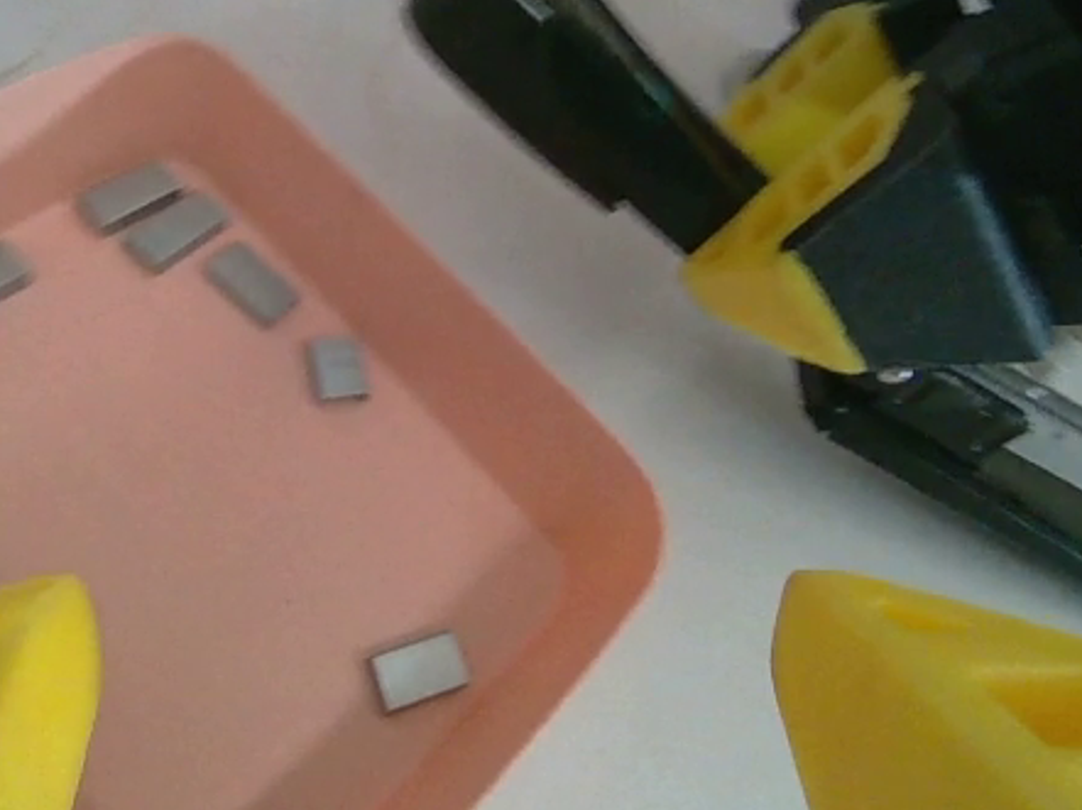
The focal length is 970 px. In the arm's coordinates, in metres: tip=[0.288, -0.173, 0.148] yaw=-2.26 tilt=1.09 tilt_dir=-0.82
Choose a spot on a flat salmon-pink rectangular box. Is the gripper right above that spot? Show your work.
Flat salmon-pink rectangular box: pixel (596, 500)
Where the gripper would land: (282, 796)
Error right in the picture ~ 0.063 m
Error up in the picture ~ 0.059 m
Picture right, in the arm's axes = (cos(yaw), sin(yaw)) = (cos(-2.26), sin(-2.26)) = (-0.636, -0.772)
Picture up, in the arm's axes = (-sin(yaw), cos(yaw)) = (0.772, -0.636)
Move = error right * picture right + error up * picture up = 0.063 * (-0.636, -0.772) + 0.059 * (0.772, -0.636) = (0.005, -0.086) m
Goal = tip + move = (0.288, -0.173) + (0.005, -0.086) = (0.293, -0.259) m
Length of the move = sqrt(0.005**2 + (-0.086)**2) = 0.086 m
Lined up (within 0.02 m)? 0.086 >= 0.02, so no
